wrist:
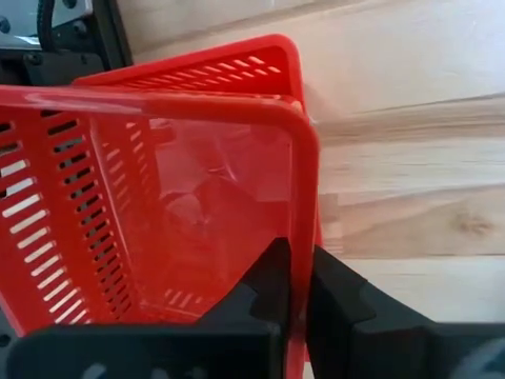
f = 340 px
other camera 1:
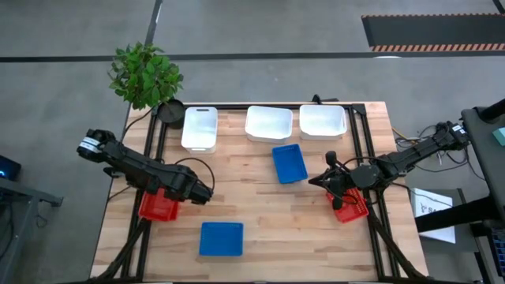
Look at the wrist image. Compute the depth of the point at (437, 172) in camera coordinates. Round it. 7 inches
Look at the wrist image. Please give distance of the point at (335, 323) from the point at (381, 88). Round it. 5 inches
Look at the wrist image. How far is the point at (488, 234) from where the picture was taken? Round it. 7 inches
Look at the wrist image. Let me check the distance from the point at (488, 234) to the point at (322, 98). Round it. 4 inches
